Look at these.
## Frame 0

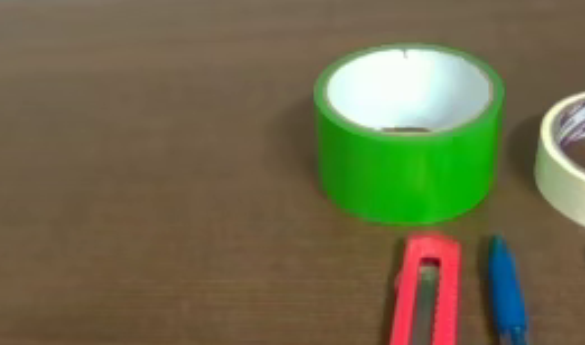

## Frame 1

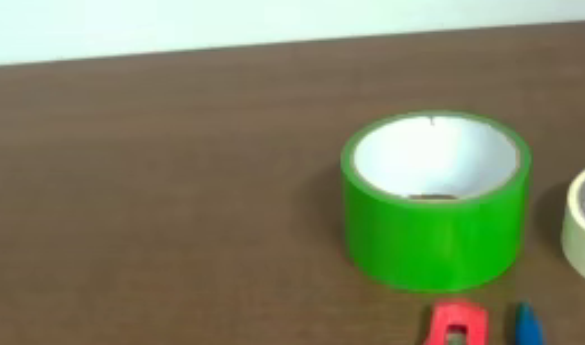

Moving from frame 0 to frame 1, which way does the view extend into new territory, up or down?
up
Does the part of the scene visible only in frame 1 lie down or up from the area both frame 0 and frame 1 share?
up
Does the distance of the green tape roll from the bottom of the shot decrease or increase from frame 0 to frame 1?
decrease
